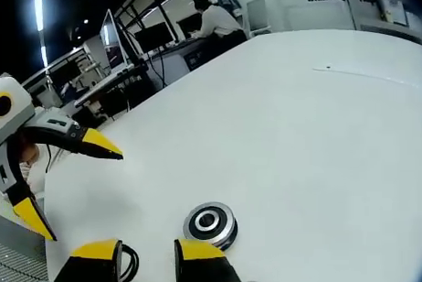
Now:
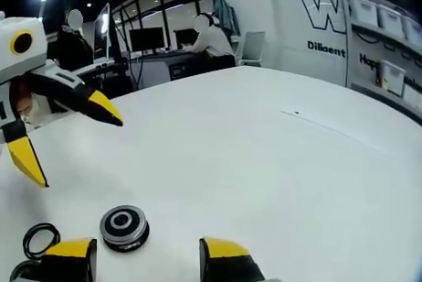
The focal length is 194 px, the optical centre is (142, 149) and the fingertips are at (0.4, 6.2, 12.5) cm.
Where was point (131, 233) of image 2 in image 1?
[220, 233]
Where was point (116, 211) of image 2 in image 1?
[198, 211]
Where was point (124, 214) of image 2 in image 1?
[210, 213]
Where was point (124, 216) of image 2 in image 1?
[210, 215]
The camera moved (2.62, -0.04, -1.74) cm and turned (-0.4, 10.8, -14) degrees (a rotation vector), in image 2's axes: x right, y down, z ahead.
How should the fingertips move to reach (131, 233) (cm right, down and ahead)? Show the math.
Same point in image 1: (220, 233)
Lens distortion: too large to triangulate
Depth ~ 14.8 cm
Right of the camera ~ -0.9 cm
Down from the camera ~ 6.9 cm
From the fingertips = (right, down, depth) - fingertips = (-0.9, 6.9, 14.8) - (0.4, 6.2, 12.5) = (-1.3, 0.7, 2.3) cm
Between the fingers? no
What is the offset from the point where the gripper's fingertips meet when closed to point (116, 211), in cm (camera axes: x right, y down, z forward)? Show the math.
Same point in image 1: (198, 211)
Lens distortion: too large to triangulate
Depth ~ 17.1 cm
Right of the camera ~ -2.4 cm
Down from the camera ~ 5.6 cm
From the fingertips = (right, down, depth) - fingertips = (-2.4, 5.6, 17.1) - (0.4, 6.2, 12.5) = (-2.8, -0.6, 4.6) cm
Between the fingers? no
